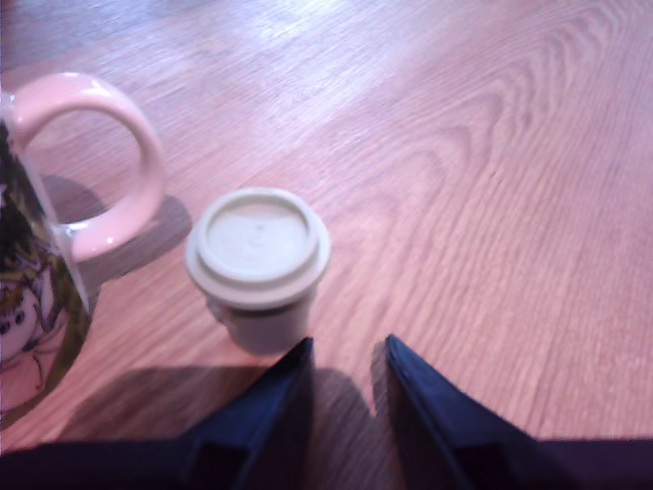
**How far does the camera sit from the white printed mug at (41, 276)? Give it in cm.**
11.1 centimetres.

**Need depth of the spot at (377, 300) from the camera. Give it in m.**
0.155 metres.

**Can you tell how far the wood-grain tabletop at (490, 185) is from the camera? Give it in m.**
0.198 metres.

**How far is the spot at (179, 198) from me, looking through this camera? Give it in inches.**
7.3 inches.

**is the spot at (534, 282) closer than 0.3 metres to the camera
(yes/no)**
Yes.

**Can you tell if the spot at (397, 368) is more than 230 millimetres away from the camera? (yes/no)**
No.

